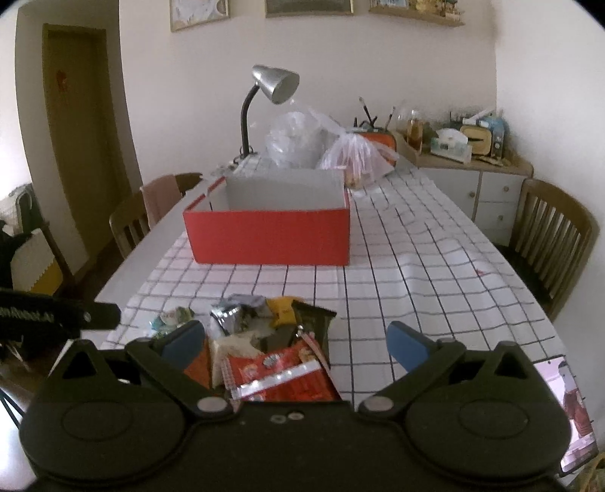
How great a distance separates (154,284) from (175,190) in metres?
0.632

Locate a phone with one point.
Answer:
[570, 412]

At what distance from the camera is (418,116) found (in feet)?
3.050

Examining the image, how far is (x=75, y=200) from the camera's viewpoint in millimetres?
1755

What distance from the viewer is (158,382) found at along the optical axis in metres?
0.062

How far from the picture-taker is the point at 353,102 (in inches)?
42.65

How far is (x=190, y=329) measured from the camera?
0.108 m

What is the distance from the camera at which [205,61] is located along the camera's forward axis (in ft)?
3.223

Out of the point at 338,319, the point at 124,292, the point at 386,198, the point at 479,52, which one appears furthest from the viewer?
the point at 479,52

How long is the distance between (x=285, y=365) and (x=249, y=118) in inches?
45.57

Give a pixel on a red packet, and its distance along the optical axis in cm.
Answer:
(280, 374), 25.0 cm

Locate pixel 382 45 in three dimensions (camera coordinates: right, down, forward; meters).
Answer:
(0.373, -0.918, 0.934)

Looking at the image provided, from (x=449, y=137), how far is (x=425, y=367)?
1.140 meters

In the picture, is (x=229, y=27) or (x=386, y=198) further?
(x=229, y=27)

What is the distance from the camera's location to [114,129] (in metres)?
2.148

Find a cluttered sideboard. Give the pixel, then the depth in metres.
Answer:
(465, 159), 0.918 metres

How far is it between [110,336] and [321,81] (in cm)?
118.0

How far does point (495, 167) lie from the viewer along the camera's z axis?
90.3cm

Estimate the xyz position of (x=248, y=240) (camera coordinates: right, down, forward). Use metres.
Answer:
(-0.078, -0.028, 0.455)

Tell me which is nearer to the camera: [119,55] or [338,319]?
[338,319]
